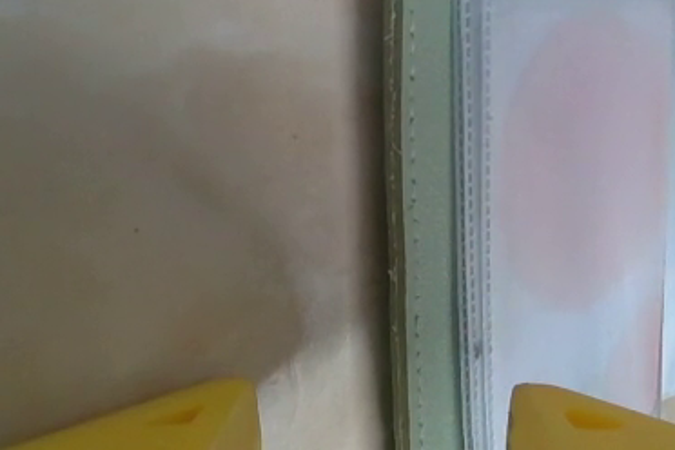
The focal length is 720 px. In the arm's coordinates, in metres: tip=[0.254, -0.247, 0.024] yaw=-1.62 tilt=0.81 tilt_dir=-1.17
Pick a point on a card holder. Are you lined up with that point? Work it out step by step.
Card holder: at (606, 258)
Going straight down, the gripper lands at: (317, 380)
Gap right in the image: about 0.057 m
Gap up in the image: about 0.011 m
Image right, in the arm's axes = (cos(yaw), sin(yaw)) = (cos(-1.62), sin(-1.62)) = (-0.049, -0.999)
Image up, in the arm's axes = (-sin(yaw), cos(yaw)) = (0.999, -0.049)
Move = gap right * image right + gap up * image up = 0.057 * (-0.049, -0.999) + 0.011 * (0.999, -0.049) = (0.008, -0.057) m
New position = tip + move = (0.254, -0.247) + (0.008, -0.057) = (0.262, -0.304) m
Length of the move = sqrt(0.008^2 + (-0.057)^2) = 0.058 m
Lined up (within 0.02 m)? 0.058 >= 0.02, so no
